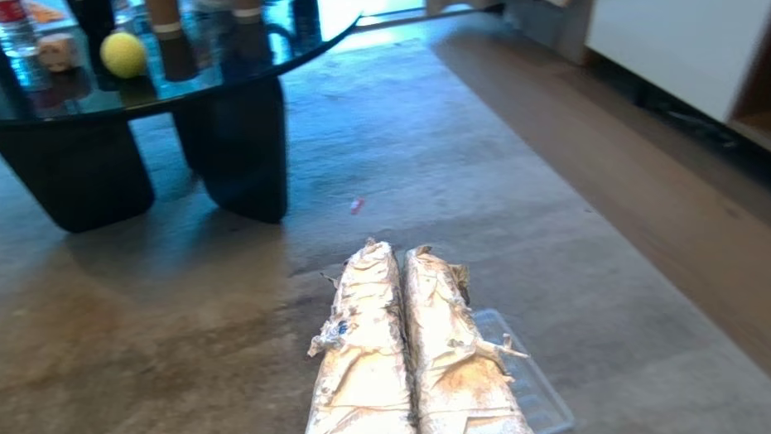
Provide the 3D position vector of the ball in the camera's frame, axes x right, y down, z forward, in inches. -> (-13.9, -14.9, 32.5)
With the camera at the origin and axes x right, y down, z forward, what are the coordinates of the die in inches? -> (-19.4, -16.3, 35.1)
